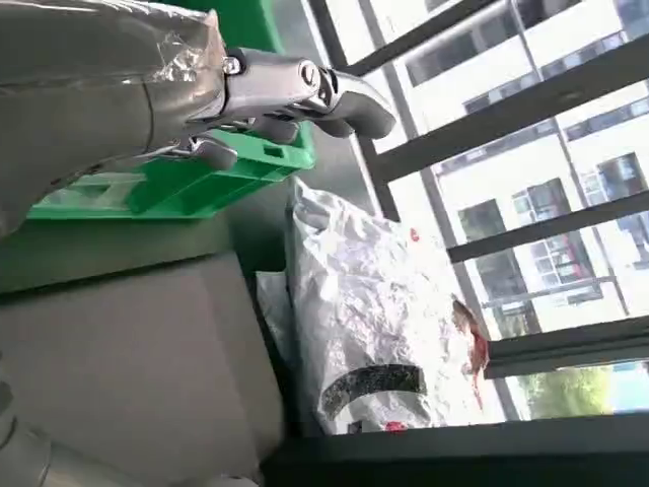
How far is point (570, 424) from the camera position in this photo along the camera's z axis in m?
0.21

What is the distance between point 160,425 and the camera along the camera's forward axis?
0.738 ft

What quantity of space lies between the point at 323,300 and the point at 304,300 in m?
0.01

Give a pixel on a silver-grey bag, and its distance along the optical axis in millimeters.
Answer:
(373, 305), 373 millimeters

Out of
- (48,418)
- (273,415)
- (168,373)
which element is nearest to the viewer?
(48,418)

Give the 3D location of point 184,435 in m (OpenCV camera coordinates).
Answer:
(-0.079, 0.108, 0.236)

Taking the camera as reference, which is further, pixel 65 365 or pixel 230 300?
pixel 230 300

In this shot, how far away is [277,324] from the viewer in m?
0.36

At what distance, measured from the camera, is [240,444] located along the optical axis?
0.27 metres

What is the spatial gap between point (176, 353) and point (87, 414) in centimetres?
6.3

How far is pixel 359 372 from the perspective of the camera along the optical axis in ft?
1.12

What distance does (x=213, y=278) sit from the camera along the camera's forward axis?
0.30 meters

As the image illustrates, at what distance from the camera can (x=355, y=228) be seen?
17.13 inches

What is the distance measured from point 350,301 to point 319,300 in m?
0.03

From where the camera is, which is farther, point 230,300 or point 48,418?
point 230,300

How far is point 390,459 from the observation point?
0.24 m

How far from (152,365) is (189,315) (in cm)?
4.3

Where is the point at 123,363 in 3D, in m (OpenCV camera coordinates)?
(-0.104, 0.062, 0.216)
